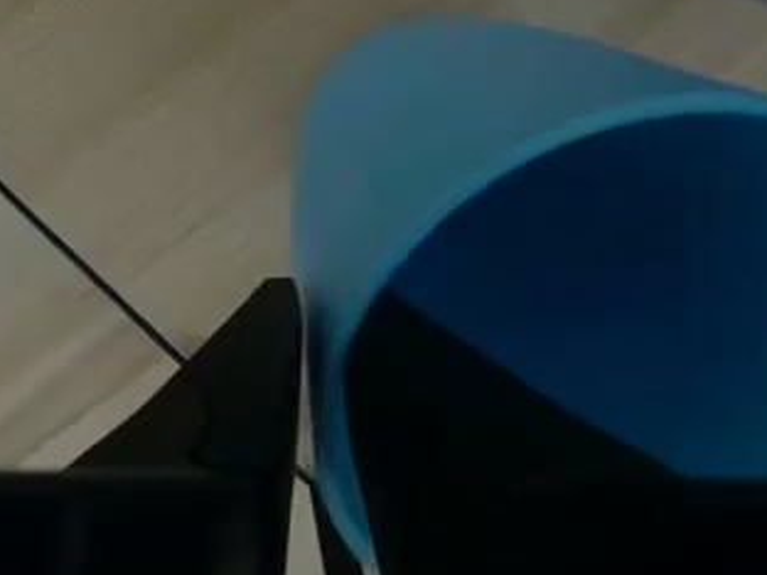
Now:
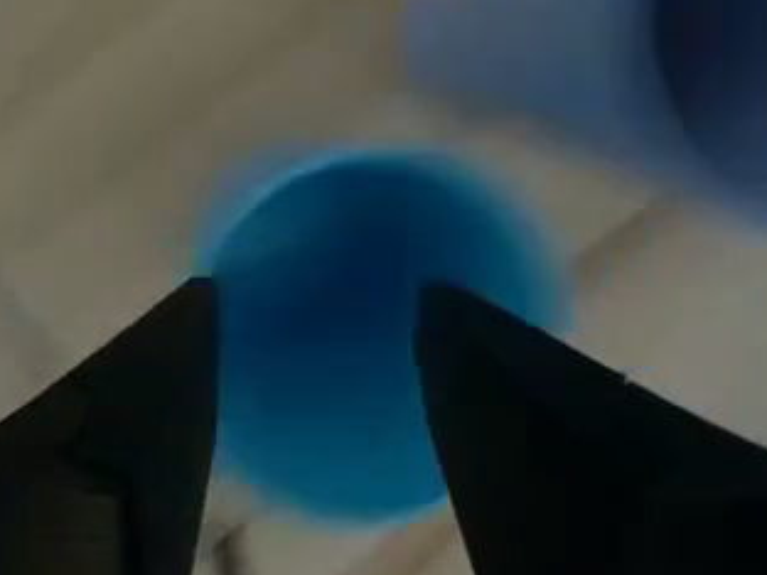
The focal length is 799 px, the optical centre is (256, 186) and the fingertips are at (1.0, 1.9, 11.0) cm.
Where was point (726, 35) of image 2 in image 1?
out of view
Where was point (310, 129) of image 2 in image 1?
[459, 6]
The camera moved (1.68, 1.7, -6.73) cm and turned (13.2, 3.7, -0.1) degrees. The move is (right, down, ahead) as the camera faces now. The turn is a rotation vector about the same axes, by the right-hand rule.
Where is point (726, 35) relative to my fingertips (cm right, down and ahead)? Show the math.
Match in image 1: out of view, so can't triangulate
Depth ≈ 18.1 cm
Right of the camera ≈ 10.8 cm
Down from the camera ≈ -3.5 cm
Offset = (right, down, depth) - fingertips = (10.8, -3.5, 18.1) - (1.0, 1.9, 11.0) = (9.8, -5.4, 7.1) cm
Between the fingers? no
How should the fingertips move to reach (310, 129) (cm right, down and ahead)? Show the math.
Match in image 1: (459, 6)
Lens distortion: small
With the camera's turn undone = (459, 6) rotated by (-13.2, -3.7, 0.1) degrees = (401, 195)
Shift in x = 401 - 310 = 91 px
Pixels from centre = 401 - 256 = 145 px
Depth = (focal length × move right - pixels from centre × move ahead) / shift = (799 × 1.68 - 145 × (-6.73)) / 91 = (1342.32 - (-975.85)) / 91 = 2318.17 / 91 = 25.5 cm
Right of the camera = (x - centre x) × depth / focal length = (310 - 256) × 25.5 / 799 = 1.7 cm
Down from the camera = (y - centre y) × depth / focal length = (129 - 186) × 25.5 / 799 = -1.8 cm
Offset = (right, down, depth) - fingertips = (1.7, -1.8, 25.5) - (1.0, 1.9, 11.0) = (0.7, -3.7, 14.5) cm
Between the fingers? no
